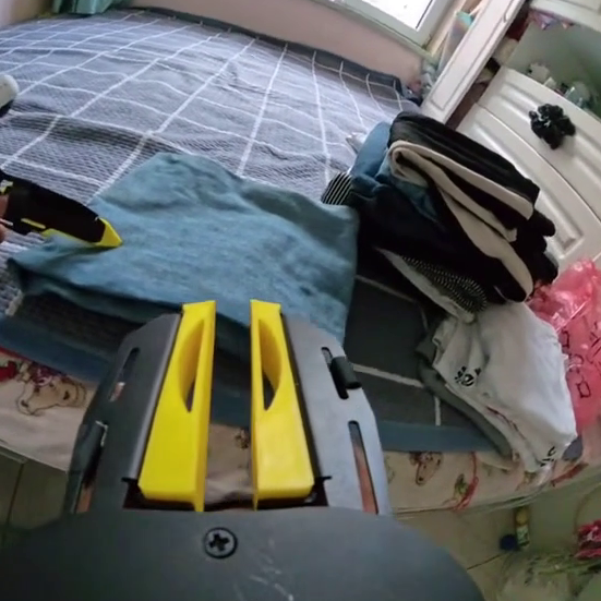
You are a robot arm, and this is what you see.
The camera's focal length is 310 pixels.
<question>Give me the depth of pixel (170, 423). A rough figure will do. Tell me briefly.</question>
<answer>Pixel (170, 423) is at a depth of 7 cm.</answer>
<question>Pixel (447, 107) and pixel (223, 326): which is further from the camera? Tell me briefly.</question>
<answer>Of pixel (447, 107) and pixel (223, 326), the more remote from the camera is pixel (447, 107).</answer>
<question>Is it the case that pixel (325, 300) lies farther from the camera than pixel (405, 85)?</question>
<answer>No.</answer>
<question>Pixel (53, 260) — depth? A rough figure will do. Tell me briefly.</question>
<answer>Along the camera's viewing axis, pixel (53, 260) is 21 cm out.</answer>
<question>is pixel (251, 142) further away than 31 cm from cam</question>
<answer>Yes.</answer>
